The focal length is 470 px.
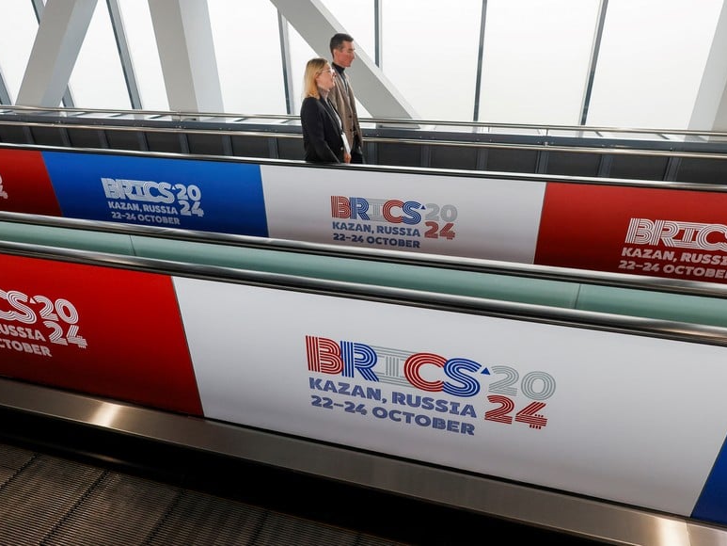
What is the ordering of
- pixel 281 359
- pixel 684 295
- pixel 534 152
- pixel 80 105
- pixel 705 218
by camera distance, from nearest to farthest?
pixel 684 295 → pixel 281 359 → pixel 705 218 → pixel 534 152 → pixel 80 105

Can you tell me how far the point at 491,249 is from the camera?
11.8ft

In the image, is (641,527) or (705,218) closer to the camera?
(641,527)

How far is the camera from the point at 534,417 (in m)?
1.82

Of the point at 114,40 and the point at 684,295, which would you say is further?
the point at 114,40

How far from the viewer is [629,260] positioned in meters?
3.38

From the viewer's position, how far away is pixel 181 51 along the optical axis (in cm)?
721

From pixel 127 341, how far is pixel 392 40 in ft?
25.0

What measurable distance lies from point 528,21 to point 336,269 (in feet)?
24.3

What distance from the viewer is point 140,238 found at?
216 centimetres

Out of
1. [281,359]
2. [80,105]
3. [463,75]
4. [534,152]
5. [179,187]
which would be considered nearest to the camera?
[281,359]

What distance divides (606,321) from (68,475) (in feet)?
8.28

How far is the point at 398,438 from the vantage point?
210cm

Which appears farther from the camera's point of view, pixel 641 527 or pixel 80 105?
pixel 80 105

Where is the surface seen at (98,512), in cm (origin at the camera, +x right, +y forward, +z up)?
(-122, 214, -110)

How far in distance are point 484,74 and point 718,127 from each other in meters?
3.61

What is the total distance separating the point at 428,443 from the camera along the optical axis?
6.77ft

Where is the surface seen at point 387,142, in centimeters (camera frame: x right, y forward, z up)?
(30, 610, 169)

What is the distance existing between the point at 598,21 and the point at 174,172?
6709mm

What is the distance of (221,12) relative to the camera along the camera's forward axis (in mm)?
8626

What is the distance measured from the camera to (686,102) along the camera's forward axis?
7639 mm

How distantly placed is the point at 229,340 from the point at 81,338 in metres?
0.84

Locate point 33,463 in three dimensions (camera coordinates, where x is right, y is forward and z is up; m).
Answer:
(-1.68, 2.37, -0.97)
